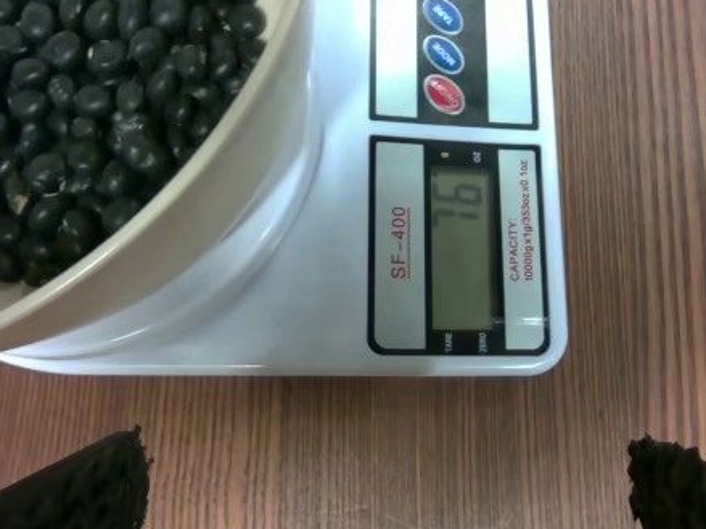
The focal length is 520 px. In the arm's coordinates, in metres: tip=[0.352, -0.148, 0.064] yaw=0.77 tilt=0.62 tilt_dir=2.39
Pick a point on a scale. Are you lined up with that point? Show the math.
Scale: pixel (385, 272)
Where the gripper would land if it went straight down: (406, 420)
Gap right in the image ≈ -0.006 m
Gap up in the image ≈ 0.045 m
Image right, in the arm's axes = (cos(yaw), sin(yaw)) = (cos(0.77), sin(0.77)) = (0.718, 0.696)
Image up, in the arm's axes = (-sin(yaw), cos(yaw)) = (-0.696, 0.718)
Move = gap right * image right + gap up * image up = -0.006 * (0.718, 0.696) + 0.045 * (-0.696, 0.718) = (-0.036, 0.028) m
Goal = tip + move = (0.352, -0.148) + (-0.036, 0.028) = (0.316, -0.120) m
Length of the move = sqrt((-0.036)^2 + 0.028^2) = 0.046 m
Lined up (within 0.02 m)? 0.046 >= 0.02, so no
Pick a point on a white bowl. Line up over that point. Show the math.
White bowl: pixel (12, 319)
Where the gripper would land if it went straight down: (406, 420)
Gap right in the image ≈ -0.053 m
Gap up in the image ≈ 0.023 m
Image right, in the arm's axes = (cos(yaw), sin(yaw)) = (cos(0.77), sin(0.77)) = (0.718, 0.696)
Image up, in the arm's axes = (-sin(yaw), cos(yaw)) = (-0.696, 0.718)
Move = gap right * image right + gap up * image up = -0.053 * (0.718, 0.696) + 0.023 * (-0.696, 0.718) = (-0.054, -0.020) m
Goal = tip + move = (0.352, -0.148) + (-0.054, -0.020) = (0.298, -0.168) m
Length of the move = sqrt((-0.054)^2 + (-0.020)^2) = 0.058 m
Lined up before the move (within 0.02 m)? 0.058 >= 0.02, so no
